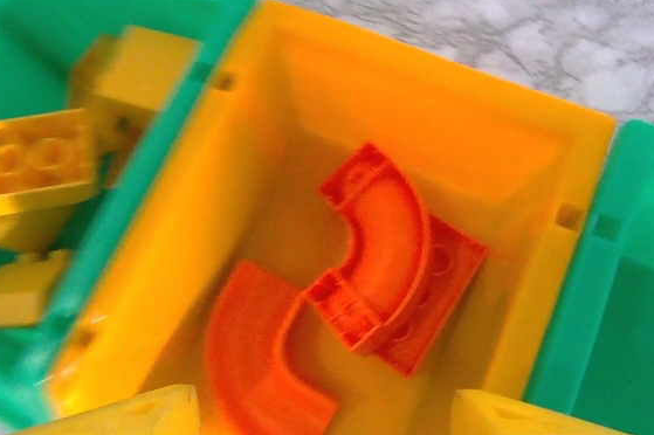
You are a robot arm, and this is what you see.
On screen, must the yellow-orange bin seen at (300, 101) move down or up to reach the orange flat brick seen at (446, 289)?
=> Down.
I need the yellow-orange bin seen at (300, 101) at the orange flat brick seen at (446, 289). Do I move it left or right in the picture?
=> Right.
